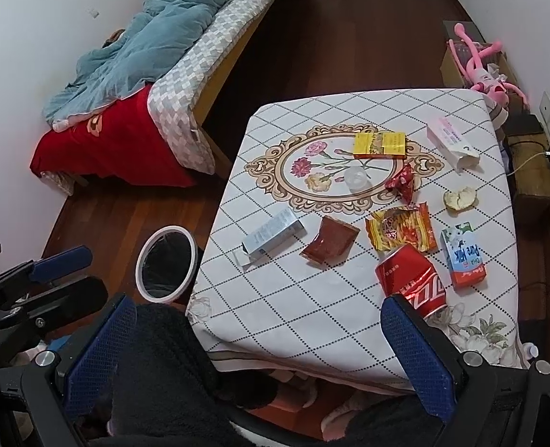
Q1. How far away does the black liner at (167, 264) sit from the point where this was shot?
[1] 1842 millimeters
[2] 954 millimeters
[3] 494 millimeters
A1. [2] 954 millimeters

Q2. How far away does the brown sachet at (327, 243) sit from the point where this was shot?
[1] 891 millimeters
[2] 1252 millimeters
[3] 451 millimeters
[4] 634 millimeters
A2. [3] 451 millimeters

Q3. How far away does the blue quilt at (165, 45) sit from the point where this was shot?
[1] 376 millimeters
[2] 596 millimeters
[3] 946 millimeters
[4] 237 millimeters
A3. [3] 946 millimeters

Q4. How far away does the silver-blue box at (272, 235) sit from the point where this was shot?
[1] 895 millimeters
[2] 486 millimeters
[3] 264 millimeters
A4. [2] 486 millimeters

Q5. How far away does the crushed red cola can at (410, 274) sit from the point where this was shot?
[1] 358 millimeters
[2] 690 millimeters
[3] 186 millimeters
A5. [1] 358 millimeters

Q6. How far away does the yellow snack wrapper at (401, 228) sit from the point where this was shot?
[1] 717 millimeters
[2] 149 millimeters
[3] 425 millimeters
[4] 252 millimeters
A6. [3] 425 millimeters

